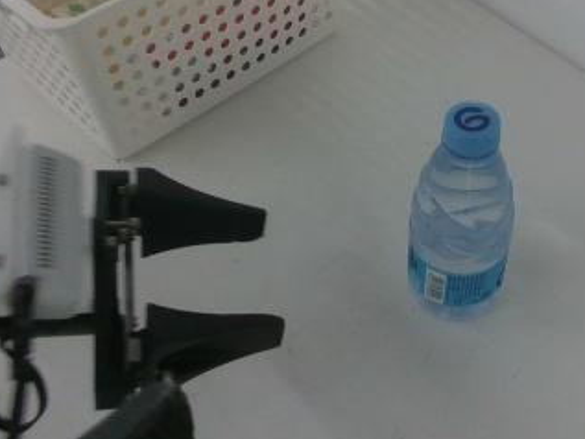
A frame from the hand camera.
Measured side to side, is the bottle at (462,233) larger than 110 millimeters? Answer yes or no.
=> no
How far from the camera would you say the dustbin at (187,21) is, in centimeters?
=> 59.6 centimeters
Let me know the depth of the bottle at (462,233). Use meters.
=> 0.491 meters
